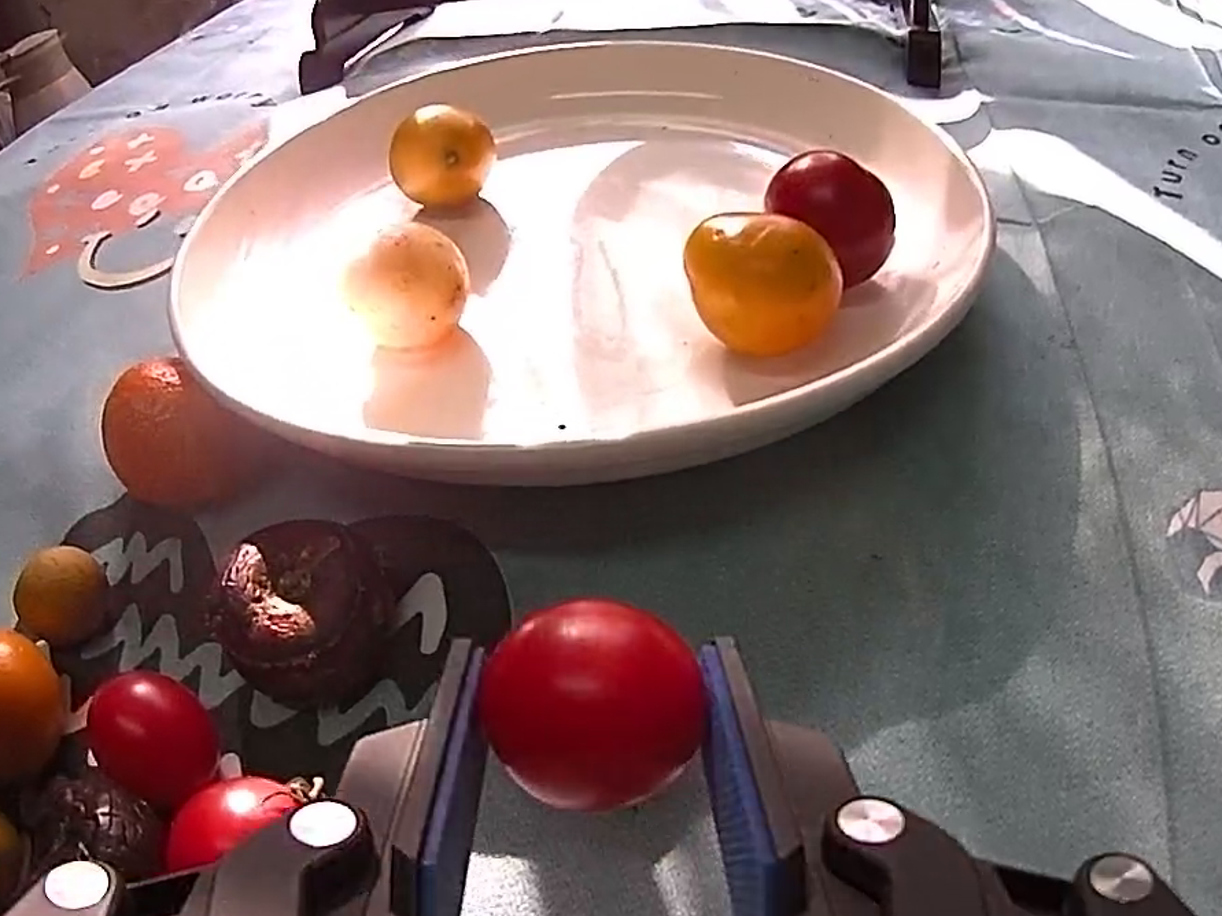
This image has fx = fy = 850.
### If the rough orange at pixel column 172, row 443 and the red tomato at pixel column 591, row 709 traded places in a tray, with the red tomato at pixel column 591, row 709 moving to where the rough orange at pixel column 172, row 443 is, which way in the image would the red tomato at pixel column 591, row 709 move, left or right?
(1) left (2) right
1

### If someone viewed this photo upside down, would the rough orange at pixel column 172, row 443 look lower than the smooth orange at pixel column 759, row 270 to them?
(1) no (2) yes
1

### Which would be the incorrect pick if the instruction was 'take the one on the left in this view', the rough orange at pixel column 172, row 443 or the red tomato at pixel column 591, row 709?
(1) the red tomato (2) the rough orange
1

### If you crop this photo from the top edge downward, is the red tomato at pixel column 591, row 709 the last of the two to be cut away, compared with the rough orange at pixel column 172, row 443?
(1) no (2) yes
2

